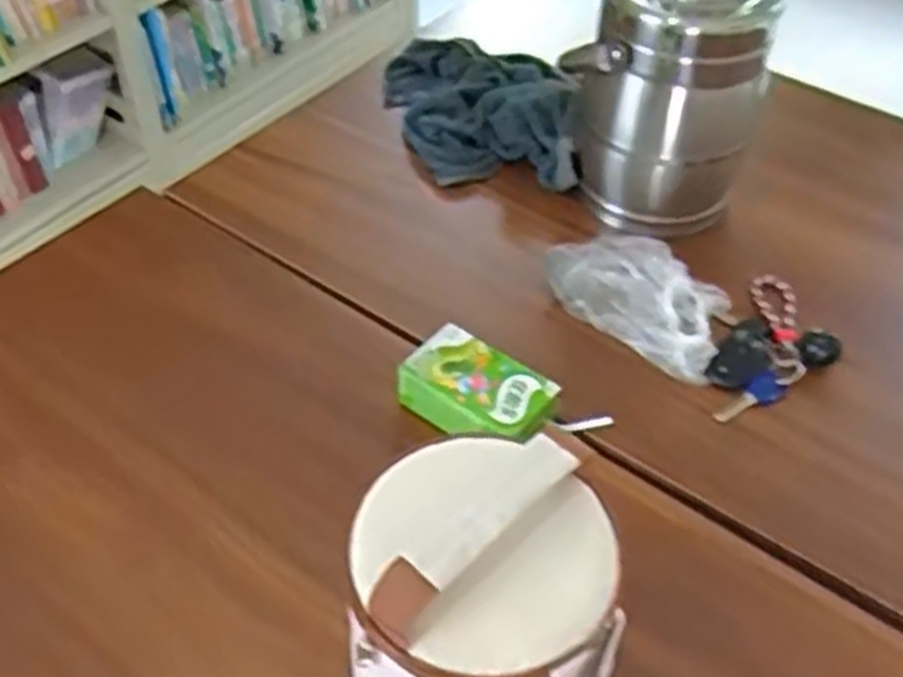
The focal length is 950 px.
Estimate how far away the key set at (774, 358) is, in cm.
77.9
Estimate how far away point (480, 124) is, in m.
0.944
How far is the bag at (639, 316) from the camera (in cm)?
80.3
